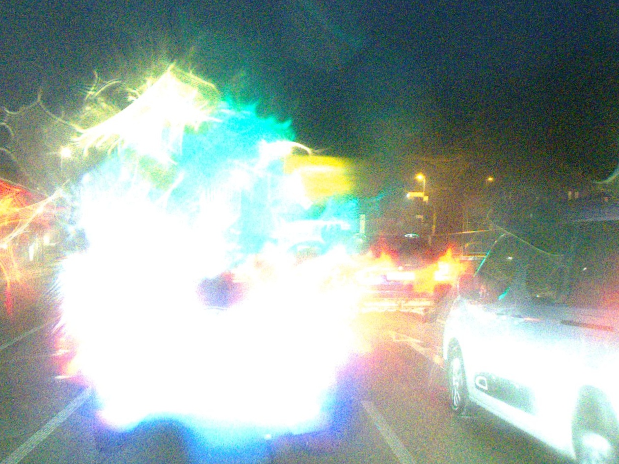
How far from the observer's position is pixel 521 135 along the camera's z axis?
3708 centimetres

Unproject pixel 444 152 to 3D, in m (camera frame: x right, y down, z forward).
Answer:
(7.79, -4.39, 46.59)

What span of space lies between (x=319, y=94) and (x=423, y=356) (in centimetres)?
3810

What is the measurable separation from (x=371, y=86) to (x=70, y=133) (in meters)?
36.1

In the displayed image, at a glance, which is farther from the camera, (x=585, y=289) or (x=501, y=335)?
(x=501, y=335)

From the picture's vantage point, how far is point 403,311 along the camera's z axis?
15221 mm

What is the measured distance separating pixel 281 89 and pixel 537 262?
1700 inches

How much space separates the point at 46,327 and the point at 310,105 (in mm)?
36124

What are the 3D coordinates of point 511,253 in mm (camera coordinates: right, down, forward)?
(1499, 152, 5982)

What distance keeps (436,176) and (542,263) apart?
42324 millimetres

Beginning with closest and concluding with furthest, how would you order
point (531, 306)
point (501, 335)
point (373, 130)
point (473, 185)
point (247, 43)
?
point (247, 43) < point (531, 306) < point (501, 335) < point (473, 185) < point (373, 130)

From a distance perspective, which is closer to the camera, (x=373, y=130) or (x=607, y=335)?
(x=607, y=335)

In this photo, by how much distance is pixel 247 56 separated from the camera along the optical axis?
17.2ft

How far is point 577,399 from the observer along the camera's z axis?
4837 mm

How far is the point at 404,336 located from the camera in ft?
49.3

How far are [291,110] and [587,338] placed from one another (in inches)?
1740

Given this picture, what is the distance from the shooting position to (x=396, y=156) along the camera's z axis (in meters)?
48.3

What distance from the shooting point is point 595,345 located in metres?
4.65

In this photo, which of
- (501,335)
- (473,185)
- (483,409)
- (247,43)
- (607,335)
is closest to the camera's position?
(607,335)

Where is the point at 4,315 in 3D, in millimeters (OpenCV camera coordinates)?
(-6499, 1692, 16543)

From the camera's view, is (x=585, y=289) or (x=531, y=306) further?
(x=531, y=306)

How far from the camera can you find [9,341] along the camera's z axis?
12.0 m

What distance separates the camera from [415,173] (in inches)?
1842
